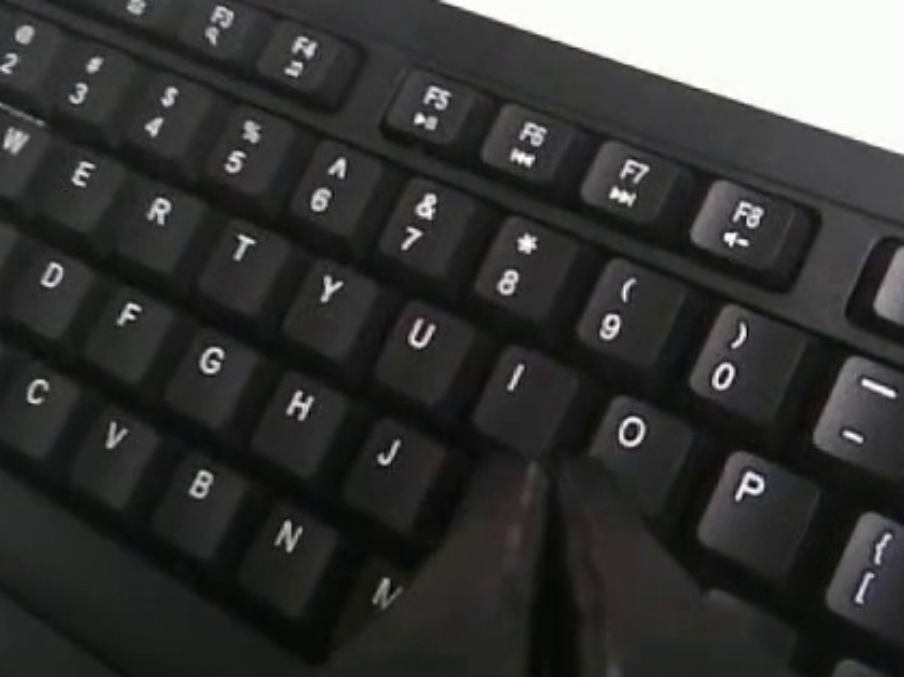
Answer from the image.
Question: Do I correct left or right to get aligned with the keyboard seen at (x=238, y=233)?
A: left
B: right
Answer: A: left

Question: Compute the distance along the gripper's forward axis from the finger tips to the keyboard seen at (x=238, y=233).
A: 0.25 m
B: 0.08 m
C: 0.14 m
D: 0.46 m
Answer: B: 0.08 m

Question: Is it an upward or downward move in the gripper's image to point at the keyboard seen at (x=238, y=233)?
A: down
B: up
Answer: B: up

